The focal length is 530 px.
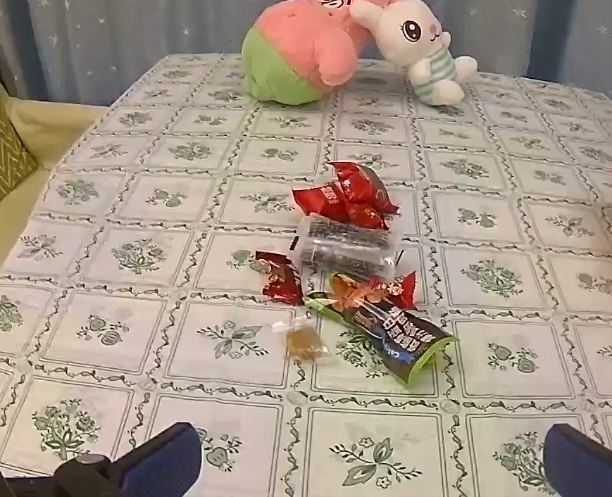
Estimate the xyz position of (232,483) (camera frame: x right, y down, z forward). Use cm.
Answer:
(-4.7, 13.8, 28.9)

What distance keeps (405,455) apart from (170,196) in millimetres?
349

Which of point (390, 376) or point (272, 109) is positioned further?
point (272, 109)

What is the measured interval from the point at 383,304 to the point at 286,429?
11.3cm

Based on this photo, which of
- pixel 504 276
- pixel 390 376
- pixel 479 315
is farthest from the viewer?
pixel 504 276

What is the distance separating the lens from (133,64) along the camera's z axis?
1.201 m

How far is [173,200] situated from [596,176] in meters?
0.496

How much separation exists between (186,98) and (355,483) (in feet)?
1.940

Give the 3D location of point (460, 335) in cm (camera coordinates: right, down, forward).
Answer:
(11.7, 6.5, 38.3)

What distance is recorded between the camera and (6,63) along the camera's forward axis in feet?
4.104

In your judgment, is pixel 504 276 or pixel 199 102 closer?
pixel 504 276

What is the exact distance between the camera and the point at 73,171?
56.2cm

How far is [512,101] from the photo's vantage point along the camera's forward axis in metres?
0.761

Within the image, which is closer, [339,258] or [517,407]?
[517,407]

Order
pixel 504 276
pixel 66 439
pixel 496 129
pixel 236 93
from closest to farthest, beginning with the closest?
1. pixel 66 439
2. pixel 504 276
3. pixel 496 129
4. pixel 236 93

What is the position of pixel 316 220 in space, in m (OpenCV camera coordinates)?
(0.009, -0.024, 0.447)

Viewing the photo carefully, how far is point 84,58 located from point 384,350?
1.246m

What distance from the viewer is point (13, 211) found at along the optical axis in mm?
1121

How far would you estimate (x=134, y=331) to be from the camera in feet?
1.261

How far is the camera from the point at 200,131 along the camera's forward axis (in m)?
0.635

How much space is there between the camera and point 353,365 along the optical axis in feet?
1.183

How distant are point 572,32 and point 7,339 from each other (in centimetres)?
100.4

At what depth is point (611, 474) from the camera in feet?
0.286
